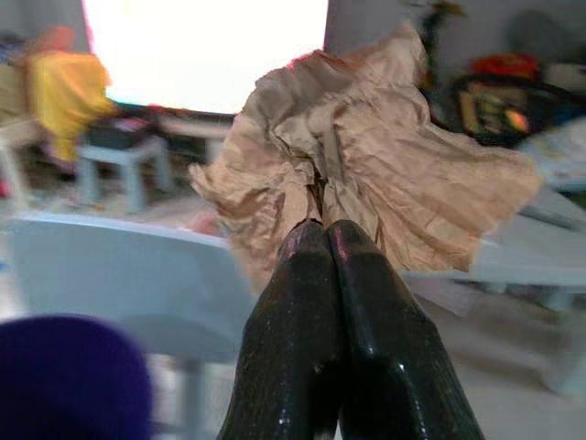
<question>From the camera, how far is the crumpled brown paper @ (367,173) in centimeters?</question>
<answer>12.8</answer>
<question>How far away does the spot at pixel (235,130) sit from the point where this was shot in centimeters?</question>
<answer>14.3</answer>
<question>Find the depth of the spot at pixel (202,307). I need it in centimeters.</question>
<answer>51.4</answer>
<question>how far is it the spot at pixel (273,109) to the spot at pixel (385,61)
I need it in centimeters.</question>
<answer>4.6</answer>
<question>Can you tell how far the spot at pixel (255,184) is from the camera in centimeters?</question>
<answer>13.5</answer>
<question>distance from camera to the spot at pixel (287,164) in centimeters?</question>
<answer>13.7</answer>
